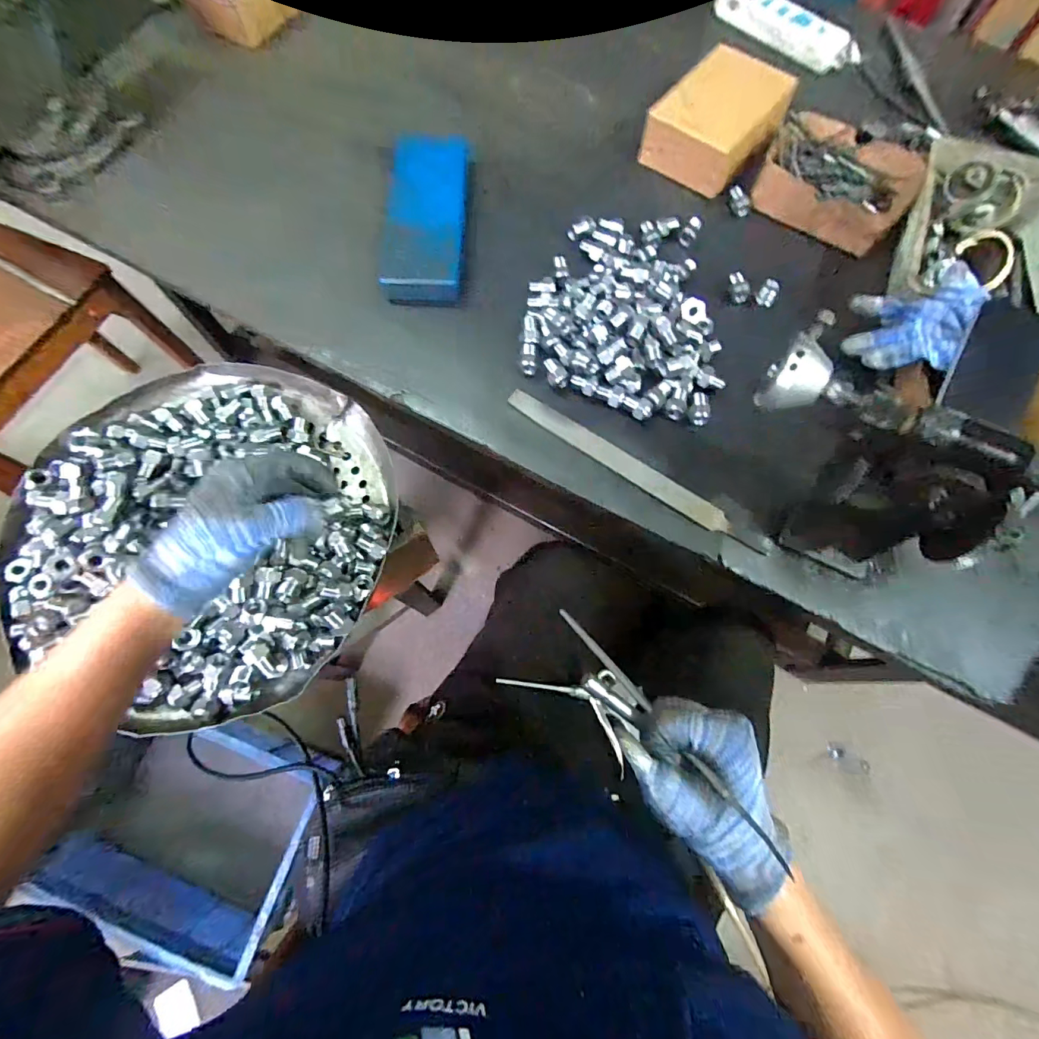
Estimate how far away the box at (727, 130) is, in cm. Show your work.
Endpoints: (746, 53), (680, 186)
True span ≈ 19.1 cm
Span in pixels = √((746 - 680)² + (186 - 53)²) = 148 px
Focal length ≈ 460 px
Distance = focal length · true span / span in pixels = 460 · 19.1 / 148 = 59.4 cm
